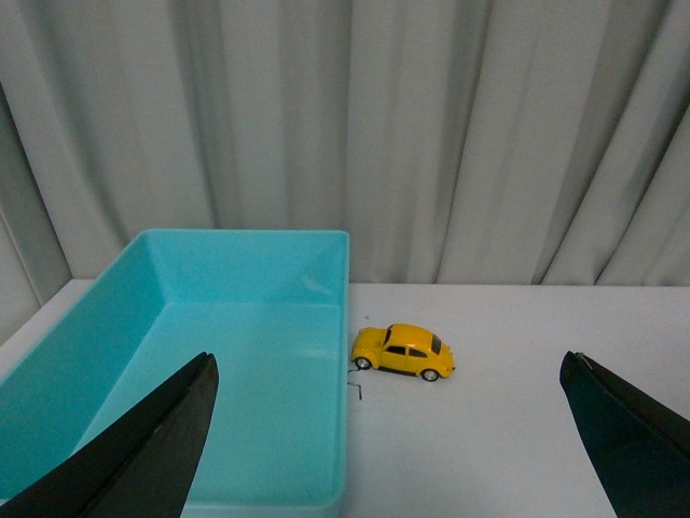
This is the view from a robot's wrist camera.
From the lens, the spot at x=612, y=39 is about 42.7 cm away.
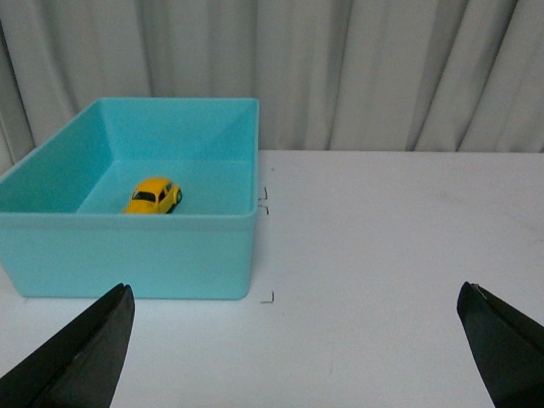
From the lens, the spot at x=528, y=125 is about 65.7 cm away.
